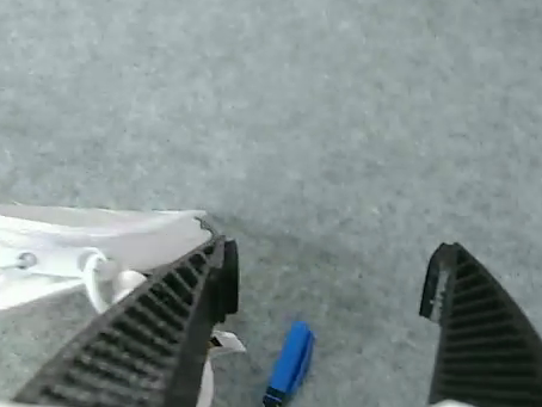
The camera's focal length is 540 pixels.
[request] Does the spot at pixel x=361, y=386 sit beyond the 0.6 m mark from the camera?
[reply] Nope.
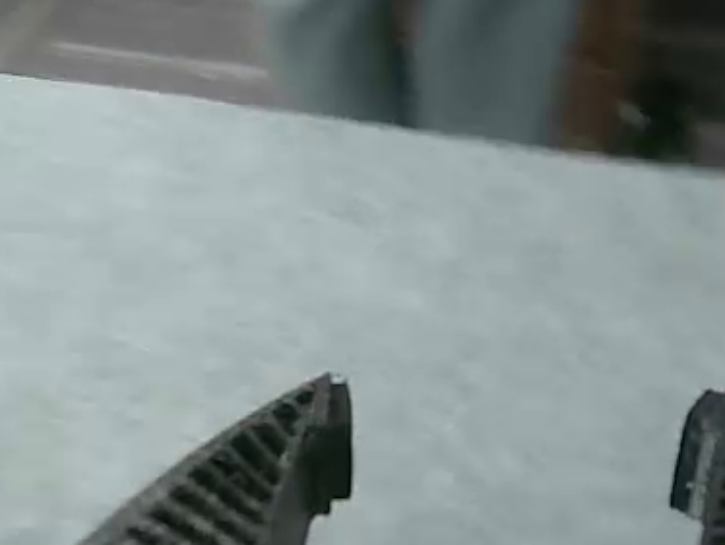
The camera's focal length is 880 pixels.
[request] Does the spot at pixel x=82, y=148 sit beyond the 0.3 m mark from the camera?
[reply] Yep.
